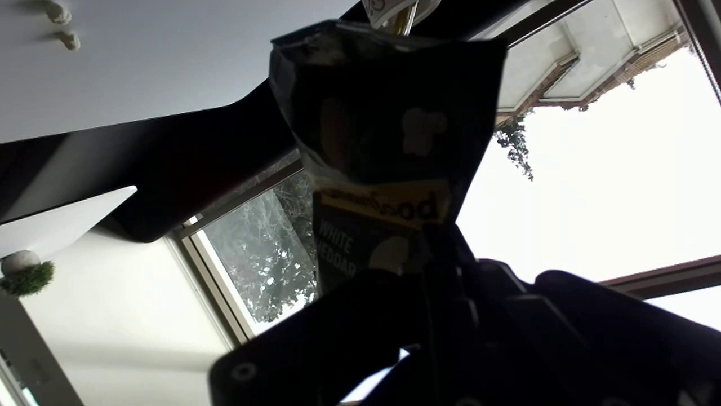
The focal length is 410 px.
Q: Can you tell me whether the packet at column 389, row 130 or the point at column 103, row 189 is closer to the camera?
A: The nearer one is the packet at column 389, row 130.
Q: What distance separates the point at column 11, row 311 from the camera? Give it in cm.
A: Looks like 169.3 cm.
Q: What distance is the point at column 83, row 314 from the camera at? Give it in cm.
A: 183.6 cm.
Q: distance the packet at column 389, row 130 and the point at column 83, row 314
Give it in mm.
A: I'd say 2177 mm.
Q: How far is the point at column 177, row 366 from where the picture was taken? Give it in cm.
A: 211.9 cm or so.
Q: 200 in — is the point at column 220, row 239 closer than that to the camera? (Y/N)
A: Y
